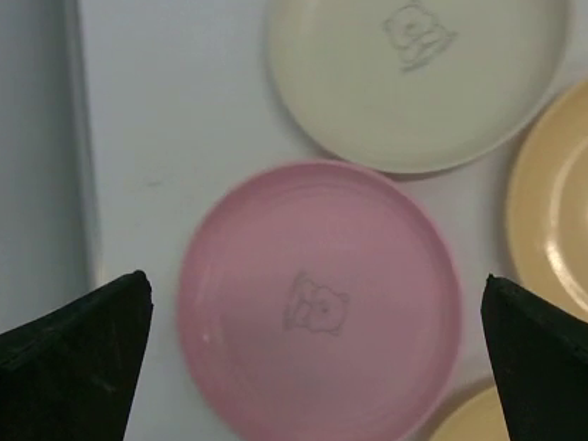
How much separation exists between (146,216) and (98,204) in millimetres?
45

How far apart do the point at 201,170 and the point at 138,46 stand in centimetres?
11.7

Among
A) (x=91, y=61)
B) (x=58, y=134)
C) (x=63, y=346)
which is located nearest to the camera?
(x=63, y=346)

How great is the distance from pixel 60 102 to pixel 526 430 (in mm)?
527

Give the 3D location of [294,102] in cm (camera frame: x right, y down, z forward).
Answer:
(0.1, -8.3, 39.1)

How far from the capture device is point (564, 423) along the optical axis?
9.1 cm

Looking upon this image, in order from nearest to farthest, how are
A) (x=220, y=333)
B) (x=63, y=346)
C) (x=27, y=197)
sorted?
(x=63, y=346) < (x=220, y=333) < (x=27, y=197)

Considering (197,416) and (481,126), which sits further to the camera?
(197,416)

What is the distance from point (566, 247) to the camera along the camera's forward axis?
0.331 meters

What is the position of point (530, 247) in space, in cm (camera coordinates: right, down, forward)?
(14.6, 1.7, 33.0)

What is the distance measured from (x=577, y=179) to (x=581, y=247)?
0.042 meters

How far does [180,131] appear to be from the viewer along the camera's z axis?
43.1cm

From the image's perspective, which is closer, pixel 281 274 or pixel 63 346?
pixel 63 346

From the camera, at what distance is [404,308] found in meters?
0.363

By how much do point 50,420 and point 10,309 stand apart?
41.8 centimetres

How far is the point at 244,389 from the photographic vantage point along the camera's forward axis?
0.396 metres

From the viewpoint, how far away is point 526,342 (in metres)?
0.110

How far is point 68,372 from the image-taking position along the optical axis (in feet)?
0.348

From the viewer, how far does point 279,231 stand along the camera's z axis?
0.394 m

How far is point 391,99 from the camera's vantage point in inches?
14.76

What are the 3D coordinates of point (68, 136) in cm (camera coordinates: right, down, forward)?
(-21.0, -7.9, 54.0)

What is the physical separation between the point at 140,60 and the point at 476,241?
29.2cm

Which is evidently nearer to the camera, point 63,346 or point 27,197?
point 63,346
